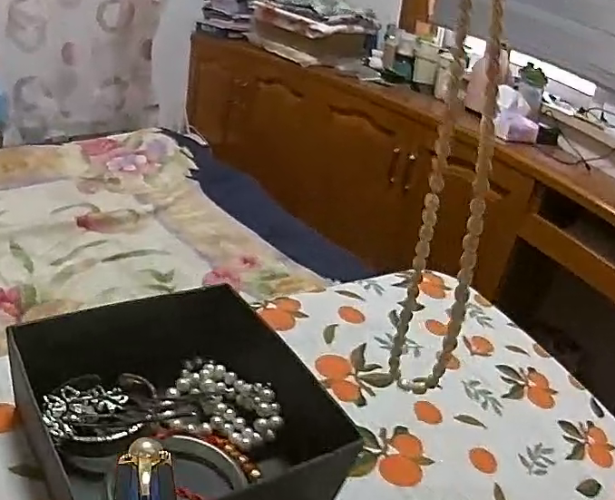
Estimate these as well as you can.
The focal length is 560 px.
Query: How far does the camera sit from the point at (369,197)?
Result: About 1.67 m
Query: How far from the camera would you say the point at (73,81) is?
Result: About 1.90 m
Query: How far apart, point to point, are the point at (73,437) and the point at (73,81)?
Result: About 1.96 m
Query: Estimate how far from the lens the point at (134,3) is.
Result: About 1.91 m
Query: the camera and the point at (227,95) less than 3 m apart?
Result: Yes
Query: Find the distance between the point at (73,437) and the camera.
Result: About 0.23 m
